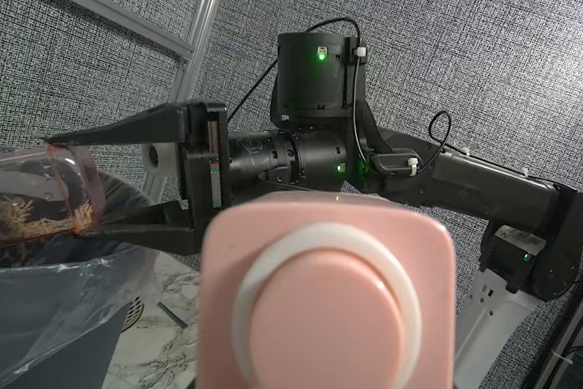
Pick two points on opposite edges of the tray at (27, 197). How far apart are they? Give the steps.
Actual size: about 4.8 cm
Edges: (23, 151), (39, 238)
Size in the image = sqrt((39 - 23)^2 + (238 - 151)^2) = 88 px
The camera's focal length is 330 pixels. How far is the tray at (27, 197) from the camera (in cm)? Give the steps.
Distance from the camera = focal length * actual size / size in the image = 330 * 4.8 / 88 = 18.0 cm
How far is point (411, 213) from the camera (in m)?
0.069
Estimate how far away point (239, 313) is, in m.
0.065
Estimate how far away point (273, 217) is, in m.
0.067
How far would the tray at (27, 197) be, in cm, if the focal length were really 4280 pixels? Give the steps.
Distance from the camera = focal length * actual size / size in the image = 4280 * 4.8 / 88 = 233.5 cm
